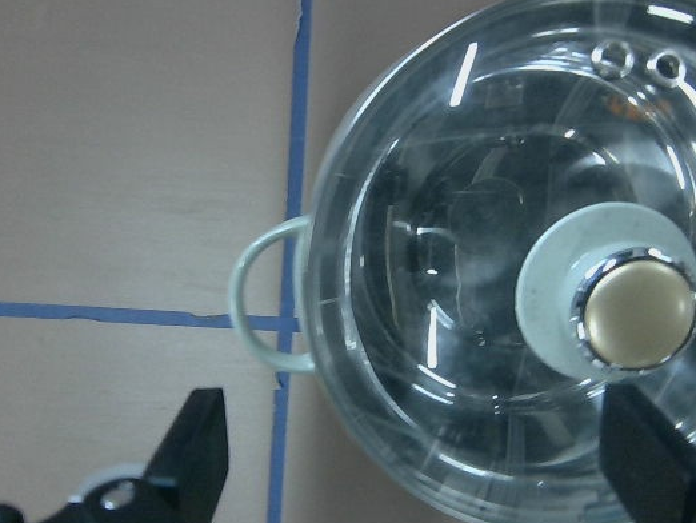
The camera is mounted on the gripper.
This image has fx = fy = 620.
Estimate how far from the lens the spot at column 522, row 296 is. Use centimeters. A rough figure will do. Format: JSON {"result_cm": 24}
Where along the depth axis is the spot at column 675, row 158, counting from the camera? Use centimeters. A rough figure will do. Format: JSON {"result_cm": 30}
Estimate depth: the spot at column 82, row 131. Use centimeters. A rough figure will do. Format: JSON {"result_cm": 38}
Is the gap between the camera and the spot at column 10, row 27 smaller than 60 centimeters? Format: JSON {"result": true}
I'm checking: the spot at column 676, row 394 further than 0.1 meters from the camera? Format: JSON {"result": true}
